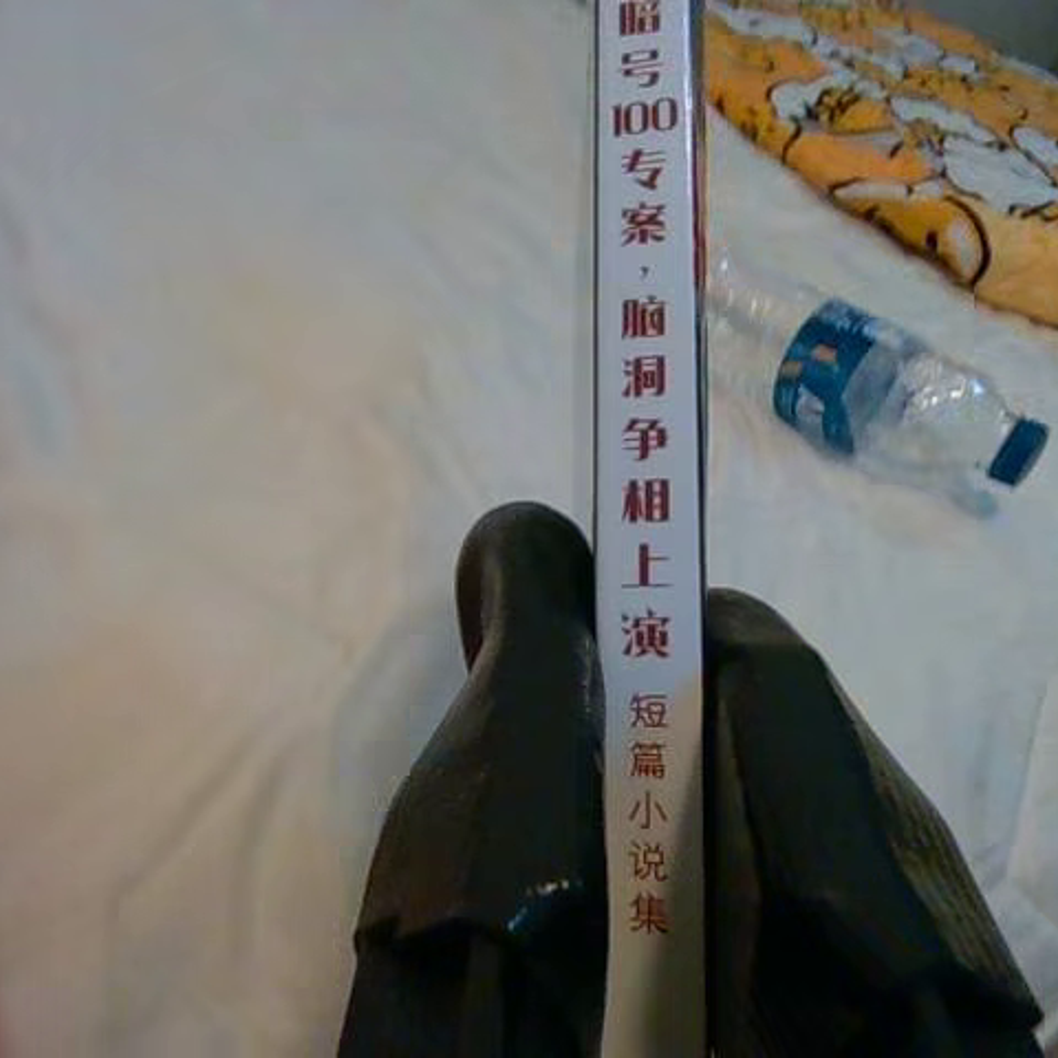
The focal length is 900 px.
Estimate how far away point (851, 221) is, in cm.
66.5
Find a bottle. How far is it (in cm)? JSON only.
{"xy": [851, 380], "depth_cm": 40.7}
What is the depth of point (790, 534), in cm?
37.9
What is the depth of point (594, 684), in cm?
7.6
